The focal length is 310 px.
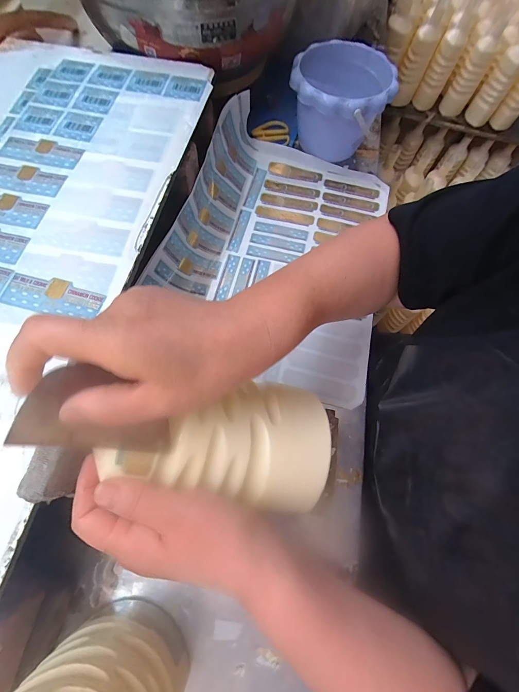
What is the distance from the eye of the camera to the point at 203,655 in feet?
0.970

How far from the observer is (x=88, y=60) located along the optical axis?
404 millimetres

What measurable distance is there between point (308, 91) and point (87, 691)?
638 mm

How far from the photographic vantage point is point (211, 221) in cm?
46.0

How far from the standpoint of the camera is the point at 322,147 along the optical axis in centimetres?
51.2

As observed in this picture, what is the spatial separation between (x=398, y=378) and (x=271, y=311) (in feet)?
0.551

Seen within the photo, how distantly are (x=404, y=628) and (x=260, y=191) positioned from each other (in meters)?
0.556

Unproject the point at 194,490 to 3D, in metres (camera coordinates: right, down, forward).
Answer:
(-0.043, 0.097, 0.206)

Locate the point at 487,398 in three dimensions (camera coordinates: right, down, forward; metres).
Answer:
(0.159, 0.036, 0.213)

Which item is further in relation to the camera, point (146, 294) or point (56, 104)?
point (56, 104)

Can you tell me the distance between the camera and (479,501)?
210mm

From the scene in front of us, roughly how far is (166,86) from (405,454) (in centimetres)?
49.9

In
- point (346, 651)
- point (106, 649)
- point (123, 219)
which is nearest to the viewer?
point (346, 651)

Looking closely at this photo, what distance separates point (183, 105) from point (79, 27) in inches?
17.62

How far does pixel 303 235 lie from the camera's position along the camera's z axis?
1.557 ft

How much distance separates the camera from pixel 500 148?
3.552 feet

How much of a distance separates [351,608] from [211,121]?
539 mm

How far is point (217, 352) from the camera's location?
0.575 feet

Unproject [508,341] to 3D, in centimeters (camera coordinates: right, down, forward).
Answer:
(17.2, -0.3, 21.2)

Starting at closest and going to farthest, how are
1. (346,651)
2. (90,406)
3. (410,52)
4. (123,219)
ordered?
(90,406) → (346,651) → (123,219) → (410,52)

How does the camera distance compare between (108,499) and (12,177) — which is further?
(12,177)

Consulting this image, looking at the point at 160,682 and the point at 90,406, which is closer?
the point at 90,406

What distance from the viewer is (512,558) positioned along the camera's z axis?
18.0cm
